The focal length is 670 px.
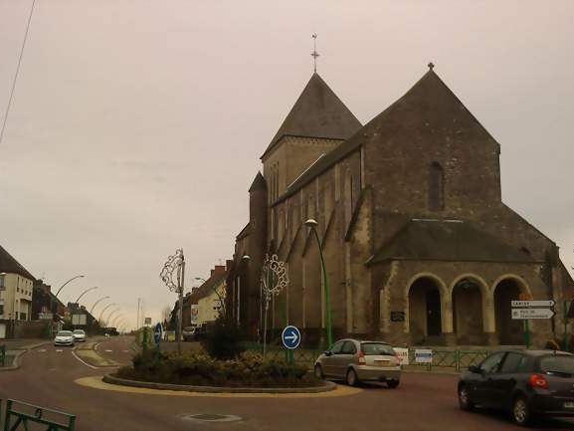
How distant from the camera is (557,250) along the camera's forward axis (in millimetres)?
42558

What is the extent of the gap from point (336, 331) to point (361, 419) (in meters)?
30.4

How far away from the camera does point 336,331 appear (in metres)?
42.0

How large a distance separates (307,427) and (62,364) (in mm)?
21854

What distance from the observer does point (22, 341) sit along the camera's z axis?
59.7 metres

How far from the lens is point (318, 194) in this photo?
50370 mm

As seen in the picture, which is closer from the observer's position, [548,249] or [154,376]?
[154,376]

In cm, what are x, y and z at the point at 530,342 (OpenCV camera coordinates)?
(1335, 697, 3638)

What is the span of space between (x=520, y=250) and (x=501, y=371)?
101 ft

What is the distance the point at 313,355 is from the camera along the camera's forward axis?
94.4 feet

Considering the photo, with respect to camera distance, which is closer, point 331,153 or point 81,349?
point 81,349

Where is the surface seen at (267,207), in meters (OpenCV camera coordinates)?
(-1.96, -0.79, 66.17)

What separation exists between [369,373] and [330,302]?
25.3m

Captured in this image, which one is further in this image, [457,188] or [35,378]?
[457,188]

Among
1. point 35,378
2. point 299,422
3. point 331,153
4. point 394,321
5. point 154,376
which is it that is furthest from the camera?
point 331,153

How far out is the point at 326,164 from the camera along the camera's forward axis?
4870cm

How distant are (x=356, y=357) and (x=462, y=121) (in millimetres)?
28447

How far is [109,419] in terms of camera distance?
11.4 m

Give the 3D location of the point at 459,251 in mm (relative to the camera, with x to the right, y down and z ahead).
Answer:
(9725, 2023, 37606)

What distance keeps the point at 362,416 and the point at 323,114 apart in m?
53.7

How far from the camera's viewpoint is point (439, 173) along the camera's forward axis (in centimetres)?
4304

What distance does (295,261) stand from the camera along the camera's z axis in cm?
5334

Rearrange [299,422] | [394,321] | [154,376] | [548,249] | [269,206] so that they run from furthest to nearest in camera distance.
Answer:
[269,206], [548,249], [394,321], [154,376], [299,422]
